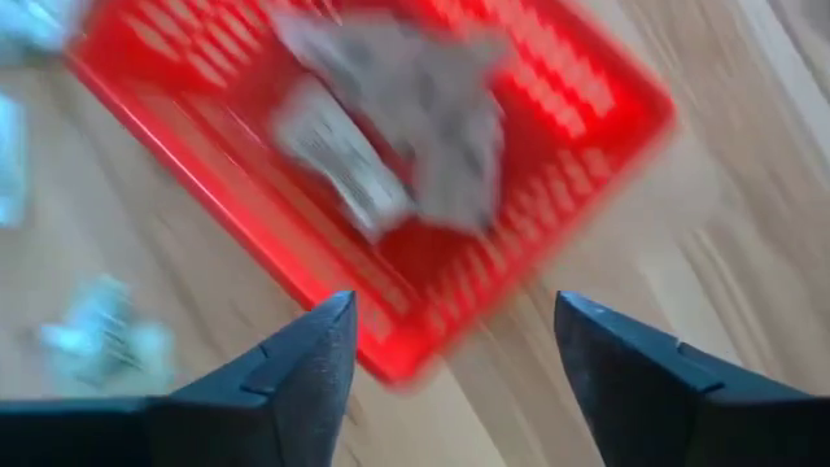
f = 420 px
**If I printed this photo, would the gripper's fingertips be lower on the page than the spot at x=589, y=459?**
no

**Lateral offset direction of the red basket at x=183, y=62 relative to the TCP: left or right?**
left

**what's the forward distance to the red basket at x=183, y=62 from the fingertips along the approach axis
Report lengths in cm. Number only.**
7.7

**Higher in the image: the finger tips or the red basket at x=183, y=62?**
the red basket at x=183, y=62

